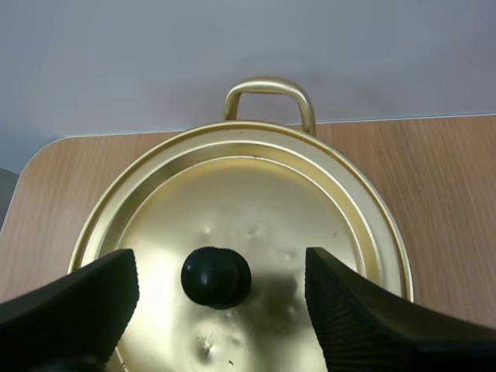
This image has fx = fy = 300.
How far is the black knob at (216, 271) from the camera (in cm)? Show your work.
Real size: about 2.4 cm
Endpoints: (211, 307), (220, 248)
Size in pixels = sqrt((220 - 211)^2 + (307 - 248)^2) = 60 px
Depth = focal length * real size / size in pixels = 300 * 2.4 / 60 = 12.0 cm
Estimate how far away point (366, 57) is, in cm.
18.1
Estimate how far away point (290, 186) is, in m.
0.161
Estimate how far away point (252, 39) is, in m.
0.171
